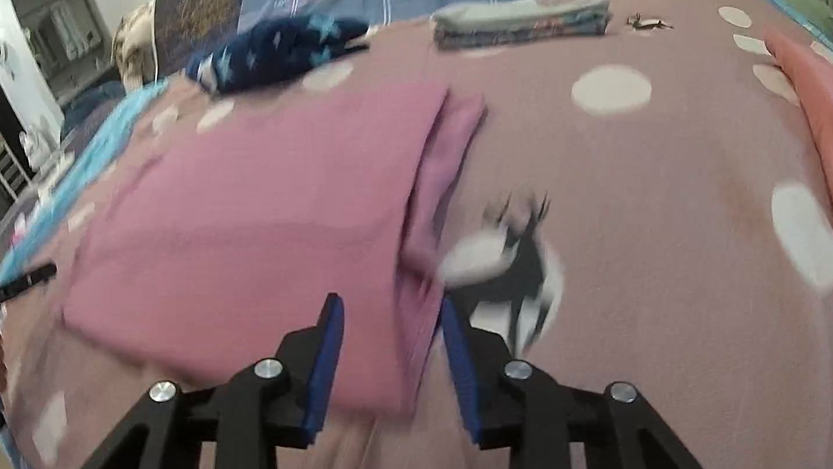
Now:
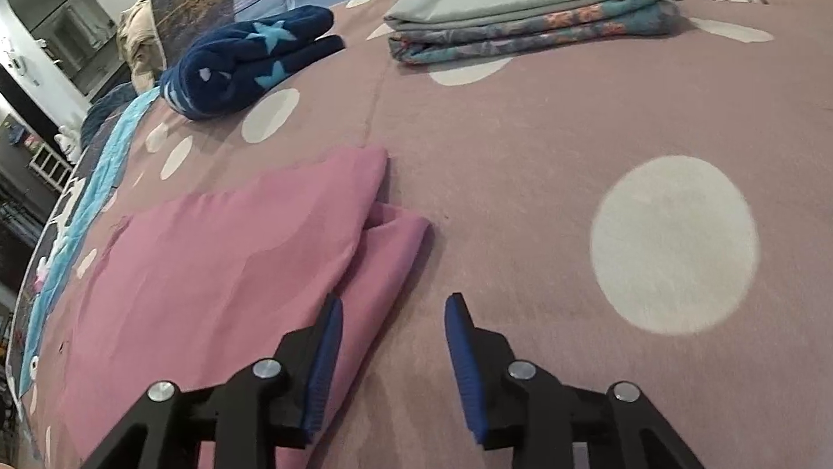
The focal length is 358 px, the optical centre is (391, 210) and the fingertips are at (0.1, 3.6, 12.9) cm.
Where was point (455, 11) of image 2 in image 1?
[476, 19]
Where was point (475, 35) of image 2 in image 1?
[490, 31]
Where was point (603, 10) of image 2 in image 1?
[565, 21]
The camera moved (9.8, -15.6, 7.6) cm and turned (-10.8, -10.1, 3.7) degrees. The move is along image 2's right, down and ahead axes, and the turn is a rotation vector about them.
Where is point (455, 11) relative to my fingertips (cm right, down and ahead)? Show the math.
In image 1: (476, 19)
Lens distortion: too large to triangulate
Estimated depth ≈ 22.1 cm
Right of the camera ≈ 4.5 cm
Down from the camera ≈ -14.0 cm
From the fingertips = (right, down, depth) - fingertips = (4.5, -14.0, 22.1) - (0.1, 3.6, 12.9) = (4.4, -17.6, 9.2) cm
Between the fingers? no
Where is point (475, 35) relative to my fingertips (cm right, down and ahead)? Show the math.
In image 1: (490, 31)
Lens distortion: too large to triangulate
Estimated depth ≈ 21.5 cm
Right of the camera ≈ 5.6 cm
Down from the camera ≈ -11.7 cm
From the fingertips = (right, down, depth) - fingertips = (5.6, -11.7, 21.5) - (0.1, 3.6, 12.9) = (5.5, -15.3, 8.6) cm
Between the fingers? no
